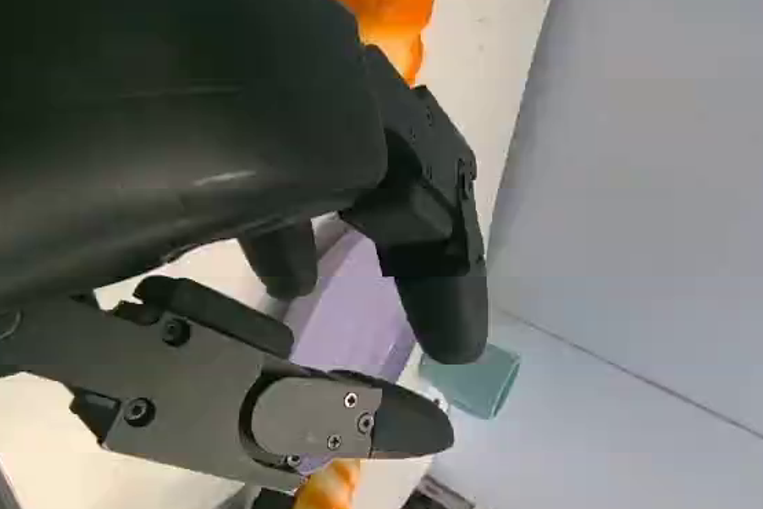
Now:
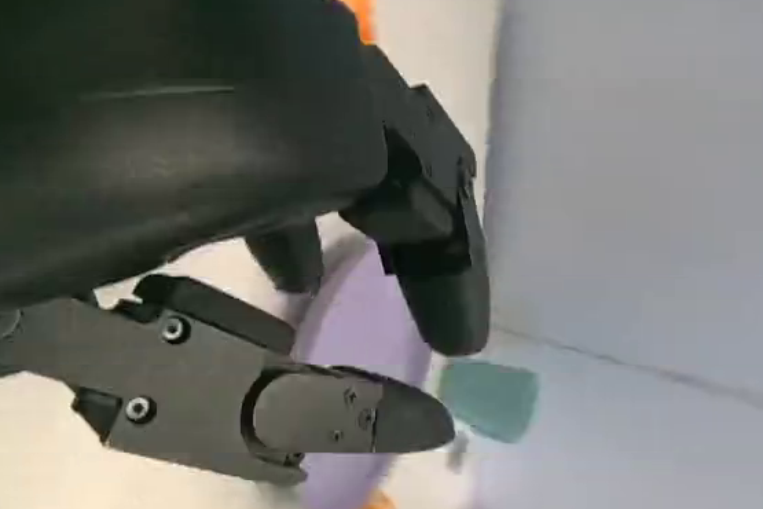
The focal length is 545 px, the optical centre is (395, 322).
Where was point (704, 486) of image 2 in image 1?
[658, 490]
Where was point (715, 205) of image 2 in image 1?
[733, 226]
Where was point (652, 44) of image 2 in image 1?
[710, 48]
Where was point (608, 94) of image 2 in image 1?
[653, 91]
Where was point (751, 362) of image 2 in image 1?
[730, 384]
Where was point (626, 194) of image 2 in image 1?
[647, 197]
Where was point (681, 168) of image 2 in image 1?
[708, 182]
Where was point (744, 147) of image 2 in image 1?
out of view
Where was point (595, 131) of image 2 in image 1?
[631, 127]
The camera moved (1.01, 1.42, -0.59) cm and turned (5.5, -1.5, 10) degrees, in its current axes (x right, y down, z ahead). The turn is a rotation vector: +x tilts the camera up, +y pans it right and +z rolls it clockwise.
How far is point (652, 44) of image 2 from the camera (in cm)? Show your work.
Same point in image 1: (710, 48)
Lens distortion: small
With the camera's turn undone = (710, 48) rotated by (-5.5, 1.5, -10) degrees = (667, 58)
Parallax in x = 667 - 652 = 15 px
Pixels from centre = 667 - 395 = 272 px
Depth = (focal length * move right - pixels from centre * move ahead) / parallax = (545 * 1.01 - 272 * (-0.59)) / 15 = (550.45 - (-160.48)) / 15 = 710.93 / 15 = 47.4 cm
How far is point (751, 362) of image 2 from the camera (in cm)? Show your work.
Same point in image 1: (730, 384)
Lens distortion: small
With the camera's turn undone = (730, 384) rotated by (-5.5, 1.5, -10) degrees = (764, 376)
Parallax in y = 376 - 362 = 14 px
Pixels from centre = 376 - 322 = 54 px
Depth = (focal length * move down - pixels from centre * move ahead) / parallax = (545 * 1.42 - 54 * (-0.59)) / 14 = (773.9 - (-31.86)) / 14 = 805.76 / 14 = 57.6 cm
